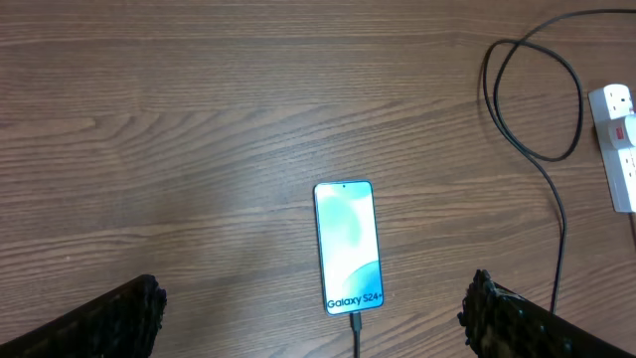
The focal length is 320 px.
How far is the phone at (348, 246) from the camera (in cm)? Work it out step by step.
True size ≈ 15.6 cm
Edge pixels: (343, 182), (354, 311)
Size in pixels = √((354 - 343)² + (311 - 182)²) = 129 px
Distance from the camera = focal length × true size / size in pixels = 320 × 15.6 / 129 = 38.7 cm
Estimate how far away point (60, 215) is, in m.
0.331
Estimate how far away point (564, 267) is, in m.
0.486
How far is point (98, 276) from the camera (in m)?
0.333
